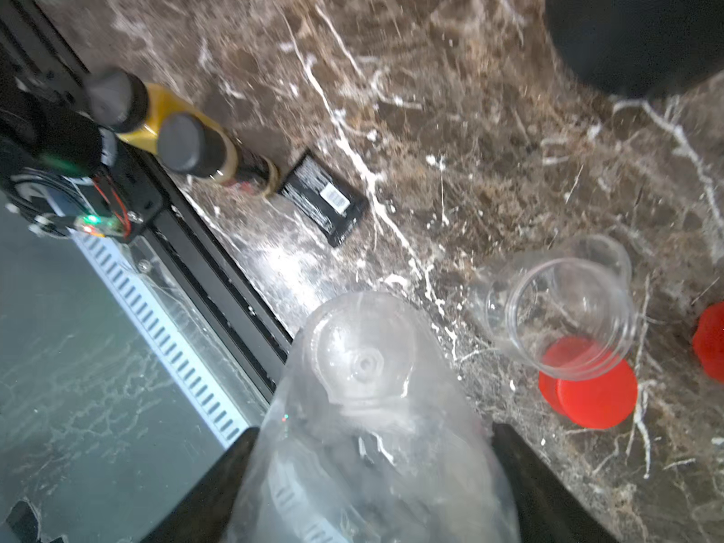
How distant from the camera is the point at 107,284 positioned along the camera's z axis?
35.3cm

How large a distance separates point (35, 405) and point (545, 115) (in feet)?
2.042

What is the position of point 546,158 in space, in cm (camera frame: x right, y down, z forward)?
(17.4, -9.9, 27.4)

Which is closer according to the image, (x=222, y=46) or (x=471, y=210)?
(x=471, y=210)

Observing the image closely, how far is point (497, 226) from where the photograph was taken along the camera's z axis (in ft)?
0.931

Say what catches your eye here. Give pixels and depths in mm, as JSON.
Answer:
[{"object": "red lid", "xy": [598, 395], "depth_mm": 245}]

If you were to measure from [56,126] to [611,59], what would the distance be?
1.595ft

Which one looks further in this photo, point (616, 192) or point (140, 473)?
point (140, 473)

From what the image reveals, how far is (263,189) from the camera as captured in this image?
304mm

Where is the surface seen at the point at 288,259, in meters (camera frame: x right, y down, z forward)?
(-0.076, -0.011, 0.321)

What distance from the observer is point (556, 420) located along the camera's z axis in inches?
11.01

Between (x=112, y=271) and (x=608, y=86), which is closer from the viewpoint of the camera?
(x=608, y=86)

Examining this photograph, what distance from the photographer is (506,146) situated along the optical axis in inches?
11.02

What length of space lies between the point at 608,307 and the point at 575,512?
0.144 meters

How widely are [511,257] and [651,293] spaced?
0.417 ft

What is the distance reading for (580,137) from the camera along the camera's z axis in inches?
10.57

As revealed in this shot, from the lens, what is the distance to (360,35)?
0.988 ft

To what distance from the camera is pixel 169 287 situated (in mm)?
340
